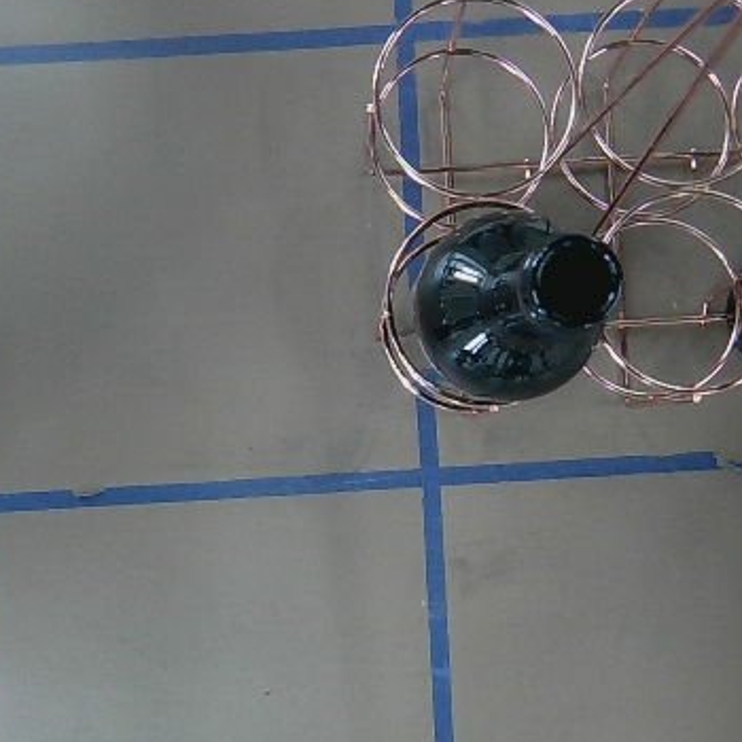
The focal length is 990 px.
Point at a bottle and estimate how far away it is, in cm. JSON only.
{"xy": [507, 336], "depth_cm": 34.1}
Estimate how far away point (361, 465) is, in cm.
52.8
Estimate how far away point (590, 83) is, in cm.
53.1
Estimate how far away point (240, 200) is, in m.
0.53
